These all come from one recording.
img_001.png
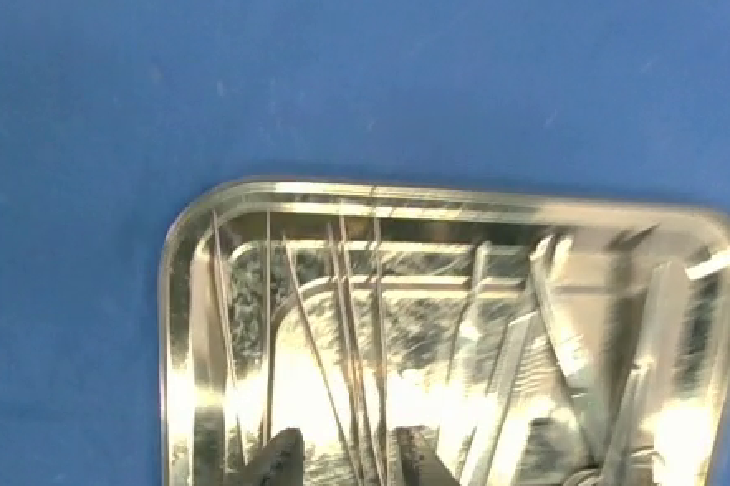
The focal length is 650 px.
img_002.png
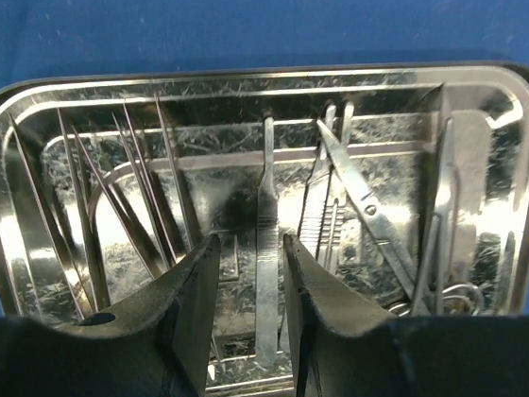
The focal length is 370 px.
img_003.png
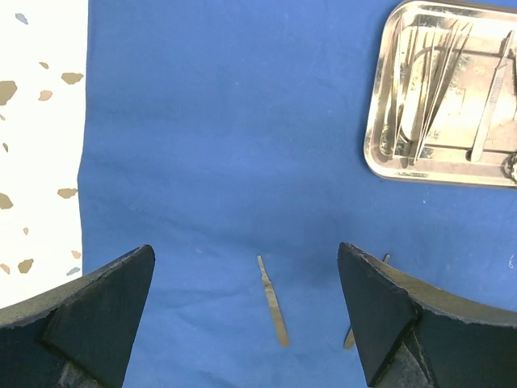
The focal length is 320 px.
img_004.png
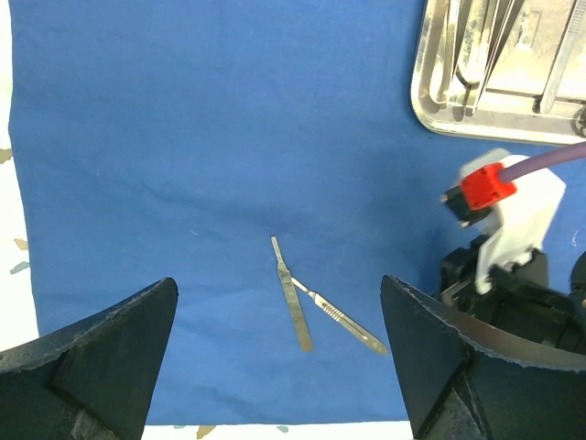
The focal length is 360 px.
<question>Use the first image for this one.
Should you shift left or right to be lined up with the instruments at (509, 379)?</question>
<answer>right</answer>
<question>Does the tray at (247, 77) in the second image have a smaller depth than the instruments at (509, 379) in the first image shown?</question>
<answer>Yes</answer>
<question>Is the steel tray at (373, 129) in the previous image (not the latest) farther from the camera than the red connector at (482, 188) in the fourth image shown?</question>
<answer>Yes</answer>
